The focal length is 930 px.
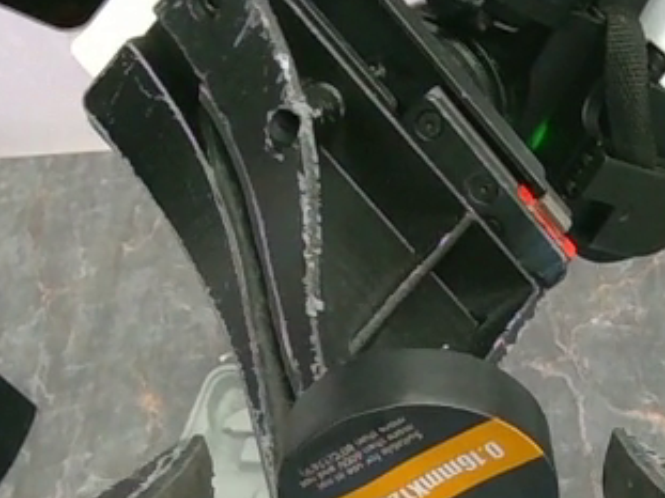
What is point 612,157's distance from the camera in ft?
0.93

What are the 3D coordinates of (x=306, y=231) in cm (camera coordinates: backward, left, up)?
(-17.4, 0.4, 0.3)

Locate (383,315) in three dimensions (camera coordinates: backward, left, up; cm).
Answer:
(-18.1, -1.0, -1.3)

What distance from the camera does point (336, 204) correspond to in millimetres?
196

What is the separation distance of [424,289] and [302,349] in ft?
0.13

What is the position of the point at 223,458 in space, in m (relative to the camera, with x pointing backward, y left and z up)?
(-0.566, 0.066, -0.129)

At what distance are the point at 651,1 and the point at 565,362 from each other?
1.050 ft

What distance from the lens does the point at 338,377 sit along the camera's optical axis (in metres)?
0.14

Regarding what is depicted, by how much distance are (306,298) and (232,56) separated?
56mm

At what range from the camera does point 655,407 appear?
0.52 m

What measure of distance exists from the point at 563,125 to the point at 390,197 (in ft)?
0.37

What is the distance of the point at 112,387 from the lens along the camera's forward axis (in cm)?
63.2

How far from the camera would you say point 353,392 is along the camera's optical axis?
5.29 inches

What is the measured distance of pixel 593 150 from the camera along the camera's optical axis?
287mm

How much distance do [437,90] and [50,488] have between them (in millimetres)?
465

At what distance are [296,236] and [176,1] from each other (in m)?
0.06

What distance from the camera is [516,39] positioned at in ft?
0.92

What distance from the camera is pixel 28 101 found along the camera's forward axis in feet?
2.88

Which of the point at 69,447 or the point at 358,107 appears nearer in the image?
the point at 358,107

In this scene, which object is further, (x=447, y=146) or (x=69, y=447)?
(x=69, y=447)
